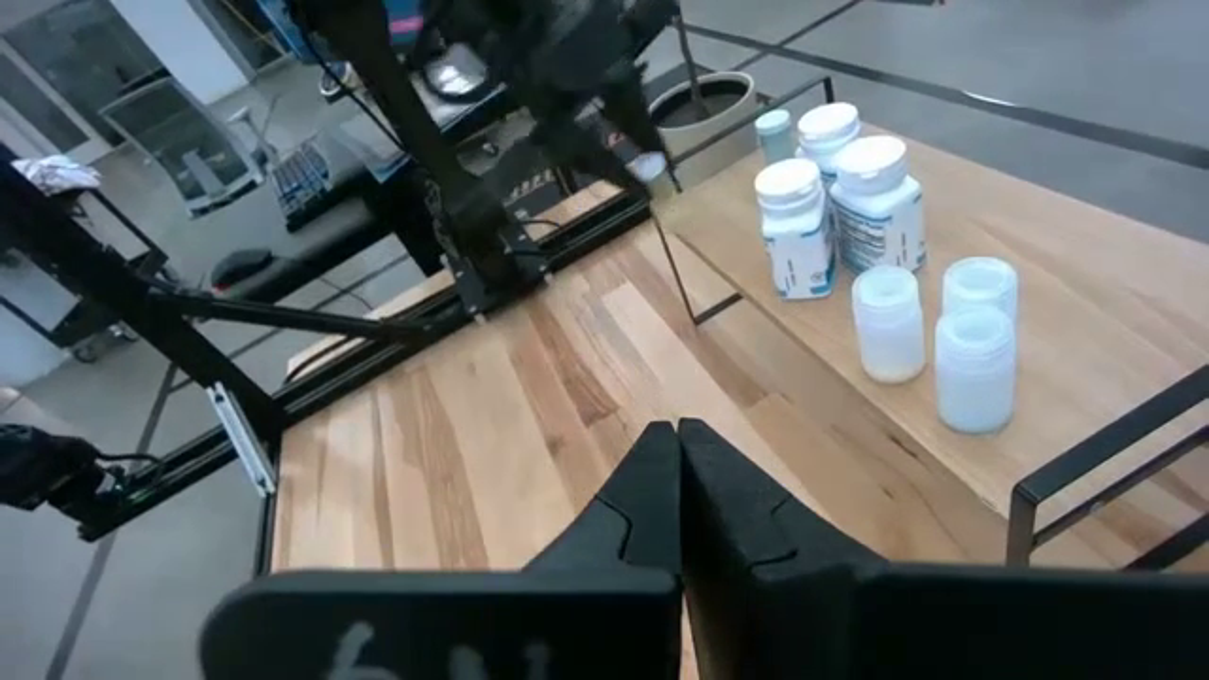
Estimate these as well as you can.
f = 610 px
### Sweeping upward from the bottom border of the picture, would the white-capped bottle near (888, 310) be reached before the white bottle near (875, 191)?
yes

### If objects were handed over in order from the top of the image to the bottom, which of the white bottle near (875, 191) or the white-capped bottle near (888, 310) would be handed over last?
the white-capped bottle

### Which side of the white-capped bottle near (888, 310) do I nudge, right or left, so it ends up farther from the middle of the image?
left

